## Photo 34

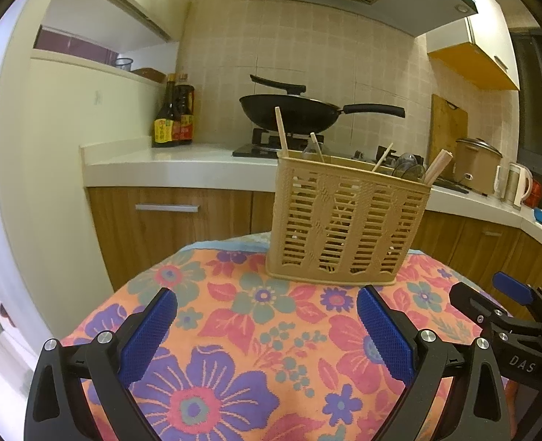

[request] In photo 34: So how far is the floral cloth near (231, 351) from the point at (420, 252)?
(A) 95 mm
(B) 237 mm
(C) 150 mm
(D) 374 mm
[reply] D
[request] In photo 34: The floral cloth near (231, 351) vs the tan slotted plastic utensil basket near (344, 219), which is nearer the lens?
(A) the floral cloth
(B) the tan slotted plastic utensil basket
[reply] A
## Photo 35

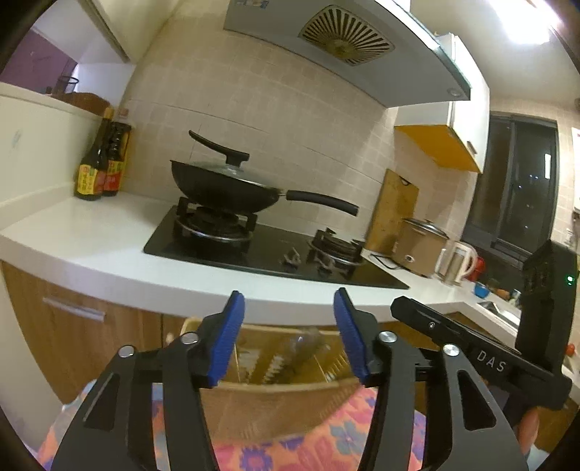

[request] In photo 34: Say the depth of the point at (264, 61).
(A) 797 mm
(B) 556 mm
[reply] A
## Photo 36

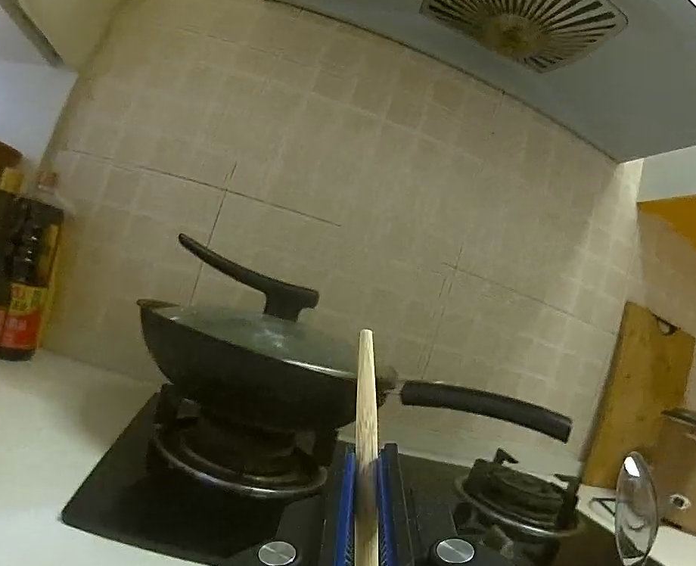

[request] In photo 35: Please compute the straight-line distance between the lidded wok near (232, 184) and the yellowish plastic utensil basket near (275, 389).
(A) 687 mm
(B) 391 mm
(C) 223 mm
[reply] B
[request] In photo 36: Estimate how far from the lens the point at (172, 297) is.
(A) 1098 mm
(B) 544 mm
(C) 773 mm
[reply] C
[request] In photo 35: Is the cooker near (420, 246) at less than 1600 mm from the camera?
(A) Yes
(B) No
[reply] A
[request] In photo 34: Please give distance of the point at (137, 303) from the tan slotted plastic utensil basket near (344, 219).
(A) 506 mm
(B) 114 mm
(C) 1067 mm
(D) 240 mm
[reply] D
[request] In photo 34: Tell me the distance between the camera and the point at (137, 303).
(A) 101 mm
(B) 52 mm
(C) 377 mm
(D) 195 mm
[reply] D
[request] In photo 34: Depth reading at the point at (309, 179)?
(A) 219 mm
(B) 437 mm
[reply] A
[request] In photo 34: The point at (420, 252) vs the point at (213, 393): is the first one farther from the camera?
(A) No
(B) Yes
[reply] B
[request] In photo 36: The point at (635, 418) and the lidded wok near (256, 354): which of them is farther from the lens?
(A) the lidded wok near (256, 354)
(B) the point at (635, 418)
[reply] B
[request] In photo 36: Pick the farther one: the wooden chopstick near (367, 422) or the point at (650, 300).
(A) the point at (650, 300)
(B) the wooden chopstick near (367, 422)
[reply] A
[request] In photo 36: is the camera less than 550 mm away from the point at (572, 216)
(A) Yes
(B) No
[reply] B
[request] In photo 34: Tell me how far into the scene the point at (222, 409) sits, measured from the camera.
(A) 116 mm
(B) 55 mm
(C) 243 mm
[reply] A
